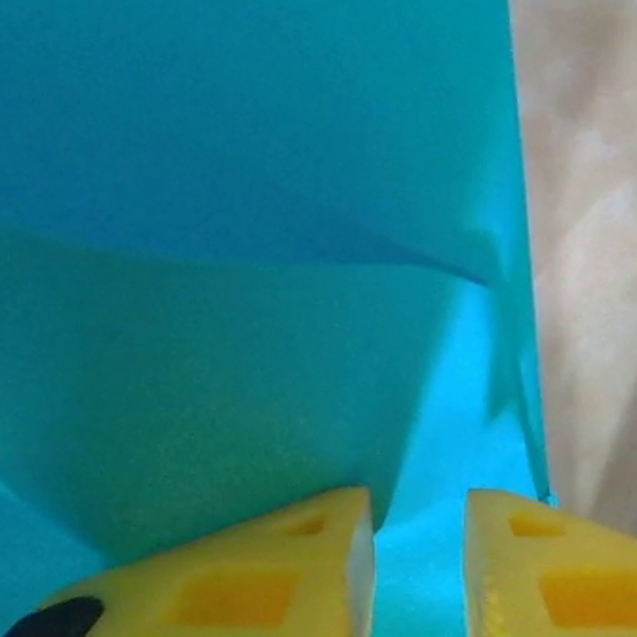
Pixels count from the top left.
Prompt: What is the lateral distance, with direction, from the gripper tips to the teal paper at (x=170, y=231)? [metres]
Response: left: 0.022 metres

